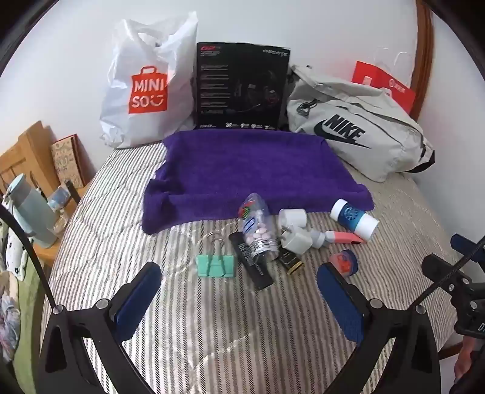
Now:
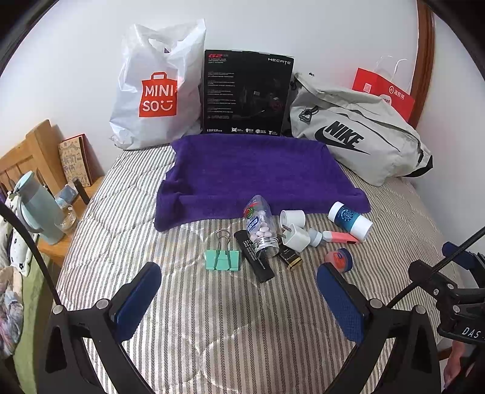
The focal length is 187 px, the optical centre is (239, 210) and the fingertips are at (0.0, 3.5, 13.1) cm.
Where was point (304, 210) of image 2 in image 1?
[304, 209]
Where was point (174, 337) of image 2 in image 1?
[165, 350]
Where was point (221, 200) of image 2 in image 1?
[213, 199]
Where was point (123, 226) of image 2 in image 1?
[111, 229]
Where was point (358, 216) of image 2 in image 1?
[363, 215]
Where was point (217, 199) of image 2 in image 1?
[209, 199]
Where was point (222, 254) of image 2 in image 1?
[215, 260]
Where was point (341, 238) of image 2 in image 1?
[345, 238]
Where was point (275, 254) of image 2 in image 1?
[274, 258]
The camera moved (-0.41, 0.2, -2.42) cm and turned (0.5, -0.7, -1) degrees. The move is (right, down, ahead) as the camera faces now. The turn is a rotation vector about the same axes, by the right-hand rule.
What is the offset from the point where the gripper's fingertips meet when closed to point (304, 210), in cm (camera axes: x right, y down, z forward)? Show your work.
Match in image 1: (304, 209)
Lens distortion: small
With the camera's turn undone = (304, 209) rotated by (-0.5, 0.7, 1) degrees = (307, 212)
Parallax in x = 307 - 304 = 3 px, too small to triangulate
Estimated depth ≈ 29.5 cm
Right of the camera ≈ 10.6 cm
Down from the camera ≈ 0.0 cm
From the fingertips = (right, down, depth) - fingertips = (10.6, 0.0, 29.5) - (0.0, 3.5, 13.1) = (10.6, -3.5, 16.4) cm
Between the fingers? no
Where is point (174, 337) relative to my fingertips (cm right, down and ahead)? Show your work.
Match in image 1: (165, 350)
Lens distortion: too large to triangulate
Estimated depth ≈ 16.6 cm
Right of the camera ≈ -7.3 cm
Down from the camera ≈ 14.3 cm
From the fingertips = (right, down, depth) - fingertips = (-7.3, 14.3, 16.6) - (0.0, 3.5, 13.1) = (-7.3, 10.8, 3.5) cm
Between the fingers? no
